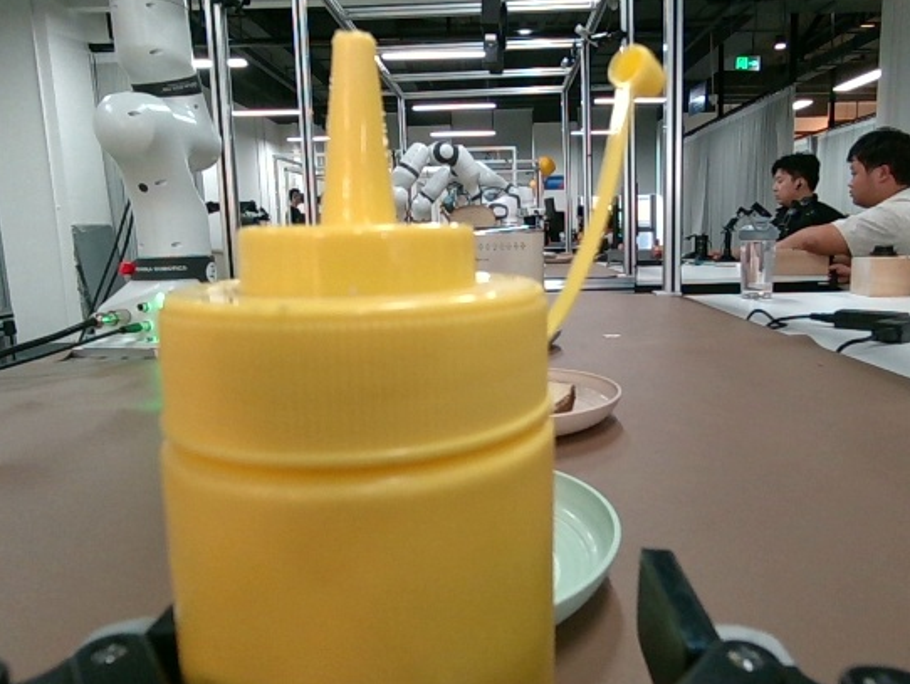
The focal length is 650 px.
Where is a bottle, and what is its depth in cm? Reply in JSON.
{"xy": [356, 456], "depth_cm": 8.7}
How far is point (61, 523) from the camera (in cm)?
40.2
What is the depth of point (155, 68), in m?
1.000
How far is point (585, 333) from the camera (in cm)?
109.3
